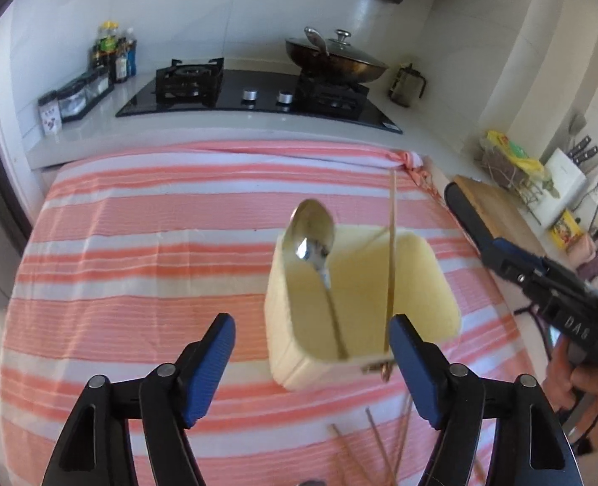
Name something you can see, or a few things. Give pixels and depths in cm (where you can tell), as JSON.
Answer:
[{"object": "chopstick", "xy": [391, 266], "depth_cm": 26.8}, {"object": "stove", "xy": [263, 94]}, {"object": "shiny metal spoon", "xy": [313, 235]}, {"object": "cream rectangular holder", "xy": [435, 279], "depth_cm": 23.3}, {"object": "tabletop", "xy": [145, 266], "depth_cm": 29.9}]

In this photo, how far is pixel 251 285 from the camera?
12.62 inches

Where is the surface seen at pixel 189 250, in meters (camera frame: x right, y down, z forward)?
(-0.148, 0.010, 0.331)

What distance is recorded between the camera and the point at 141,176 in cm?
40.2

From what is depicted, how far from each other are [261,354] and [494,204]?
58.9 centimetres

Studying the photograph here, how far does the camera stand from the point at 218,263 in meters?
0.329

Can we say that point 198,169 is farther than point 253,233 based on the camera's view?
Yes

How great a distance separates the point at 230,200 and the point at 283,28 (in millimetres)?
805

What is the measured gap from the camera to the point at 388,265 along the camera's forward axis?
283mm

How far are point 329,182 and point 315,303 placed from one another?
26.5 cm

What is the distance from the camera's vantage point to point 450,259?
0.425 m

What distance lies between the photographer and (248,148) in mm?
475

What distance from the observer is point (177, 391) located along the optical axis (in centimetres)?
6.9

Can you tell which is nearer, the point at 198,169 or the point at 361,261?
the point at 361,261

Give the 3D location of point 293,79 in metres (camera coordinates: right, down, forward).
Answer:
(-0.026, -0.577, 0.787)

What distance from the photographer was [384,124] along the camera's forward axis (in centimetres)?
65.0

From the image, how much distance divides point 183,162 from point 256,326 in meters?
0.333

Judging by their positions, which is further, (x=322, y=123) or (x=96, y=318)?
(x=322, y=123)
